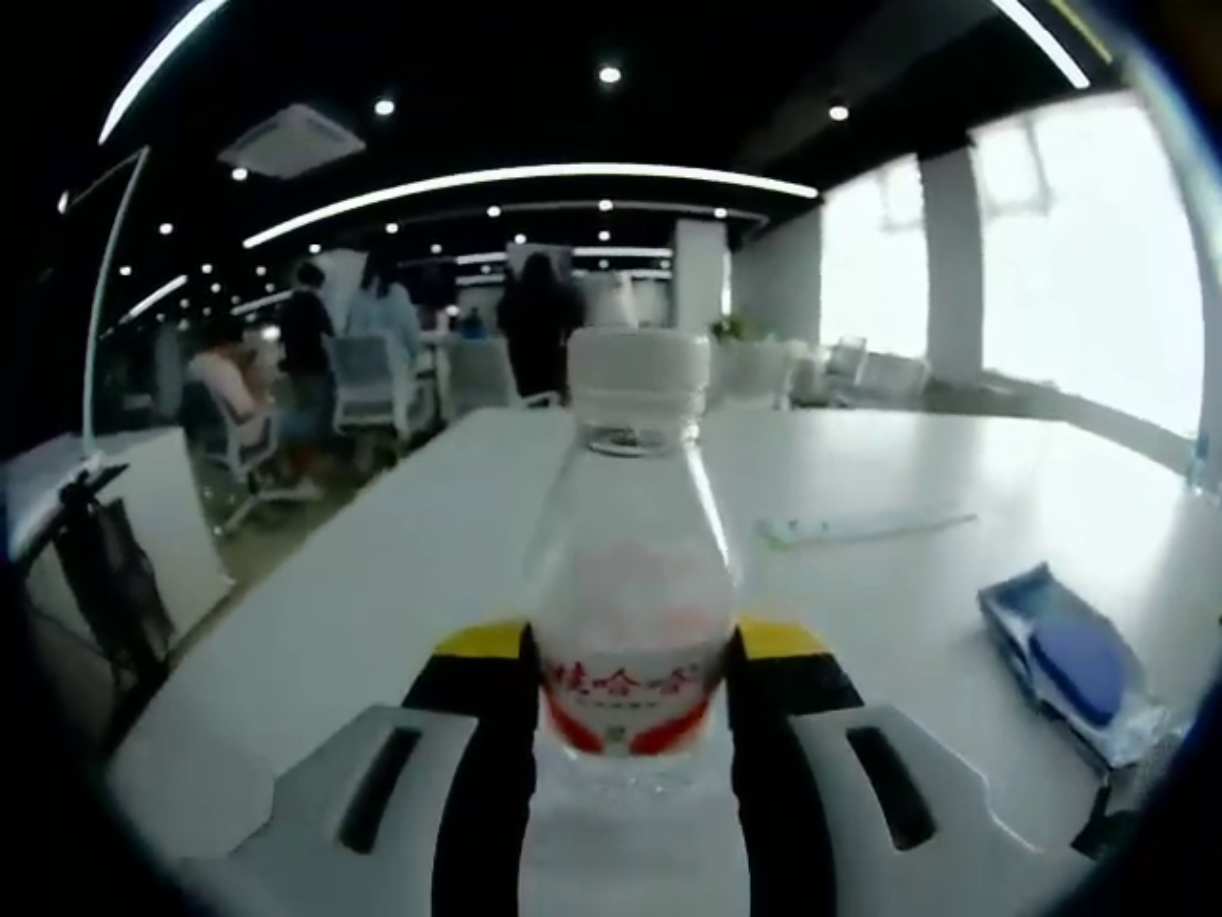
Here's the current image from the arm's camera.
i wonder if the white cap is wider than 0.8 centimeters Yes.
For this image, determine the depth of the white cap. Measure in centimetres. Tell me briefly. Somewhere near 8.2 centimeters.
How long is the white cap please? Measure in centimetres. Tell me briefly. About 3.1 centimeters, I think.
From this vantage point, how far off is the bottle near (631, 564)? Measure in centimetres. Tell me briefly. The camera is 8.4 centimeters from the bottle near (631, 564).
